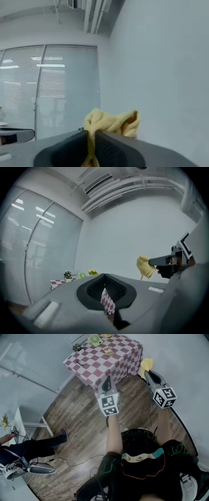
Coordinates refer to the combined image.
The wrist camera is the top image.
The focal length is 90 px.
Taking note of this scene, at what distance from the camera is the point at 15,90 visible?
104.4 cm

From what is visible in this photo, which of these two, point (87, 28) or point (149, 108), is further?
point (87, 28)

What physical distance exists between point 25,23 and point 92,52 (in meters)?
1.986

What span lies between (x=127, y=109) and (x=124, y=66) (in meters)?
0.602

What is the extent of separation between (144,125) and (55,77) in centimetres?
146.7

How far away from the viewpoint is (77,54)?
1.588 meters

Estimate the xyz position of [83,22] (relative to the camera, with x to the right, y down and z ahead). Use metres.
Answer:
(-0.473, -1.527, 1.854)

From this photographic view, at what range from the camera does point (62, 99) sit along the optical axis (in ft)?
4.176

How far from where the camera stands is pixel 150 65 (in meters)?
0.770

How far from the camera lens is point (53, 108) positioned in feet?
3.897

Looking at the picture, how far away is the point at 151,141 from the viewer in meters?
0.635

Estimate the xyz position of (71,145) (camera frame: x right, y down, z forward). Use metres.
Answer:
(-0.031, 0.061, 0.068)

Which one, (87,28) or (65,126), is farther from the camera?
(87,28)

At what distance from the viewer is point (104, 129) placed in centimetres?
11.0

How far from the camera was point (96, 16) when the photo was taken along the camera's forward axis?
1.447 m

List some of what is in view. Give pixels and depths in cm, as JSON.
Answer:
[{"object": "cloth", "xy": [110, 121], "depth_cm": 11.7}]

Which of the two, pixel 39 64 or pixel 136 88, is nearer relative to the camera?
pixel 136 88

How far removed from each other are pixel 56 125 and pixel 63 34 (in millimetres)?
1823
